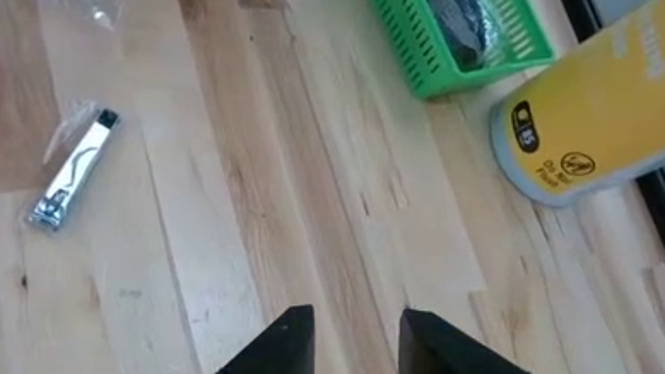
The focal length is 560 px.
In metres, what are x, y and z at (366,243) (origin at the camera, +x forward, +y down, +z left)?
(0.374, 0.038, -0.023)

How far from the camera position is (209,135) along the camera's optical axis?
0.348 m

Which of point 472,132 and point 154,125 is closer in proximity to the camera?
point 154,125

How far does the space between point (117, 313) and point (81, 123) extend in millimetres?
111

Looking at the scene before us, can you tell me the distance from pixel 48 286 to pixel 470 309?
27.5 centimetres

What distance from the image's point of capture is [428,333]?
0.090m

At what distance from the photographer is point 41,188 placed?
0.290 meters

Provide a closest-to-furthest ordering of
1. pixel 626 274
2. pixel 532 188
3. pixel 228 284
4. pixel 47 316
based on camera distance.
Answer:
pixel 47 316 < pixel 228 284 < pixel 532 188 < pixel 626 274

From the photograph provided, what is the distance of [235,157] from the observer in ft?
1.151

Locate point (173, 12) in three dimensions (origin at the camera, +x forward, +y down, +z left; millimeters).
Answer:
(369, -114, 105)

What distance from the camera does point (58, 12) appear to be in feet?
1.088

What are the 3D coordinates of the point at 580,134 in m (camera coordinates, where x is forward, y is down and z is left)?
(0.398, -0.036, -0.172)

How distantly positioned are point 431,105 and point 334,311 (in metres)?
0.193

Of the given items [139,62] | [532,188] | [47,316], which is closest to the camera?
[47,316]

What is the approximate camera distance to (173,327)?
295 millimetres

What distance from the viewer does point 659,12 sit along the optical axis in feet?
1.149

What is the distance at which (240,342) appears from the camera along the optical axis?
30.9 cm

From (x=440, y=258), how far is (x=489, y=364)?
0.326m

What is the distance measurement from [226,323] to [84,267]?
83 mm

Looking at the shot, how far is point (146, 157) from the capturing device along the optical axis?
324 mm

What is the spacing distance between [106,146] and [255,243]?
0.103 metres

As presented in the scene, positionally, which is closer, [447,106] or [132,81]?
[132,81]

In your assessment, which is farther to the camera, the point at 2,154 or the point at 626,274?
the point at 626,274
